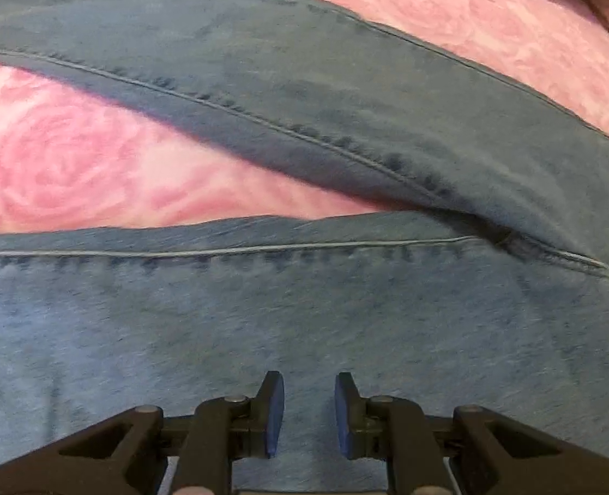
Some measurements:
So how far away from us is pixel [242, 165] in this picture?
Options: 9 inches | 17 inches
9 inches
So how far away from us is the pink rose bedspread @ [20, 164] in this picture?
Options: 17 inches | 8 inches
8 inches
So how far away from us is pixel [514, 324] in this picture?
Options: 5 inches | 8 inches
8 inches
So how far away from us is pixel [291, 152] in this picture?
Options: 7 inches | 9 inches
9 inches
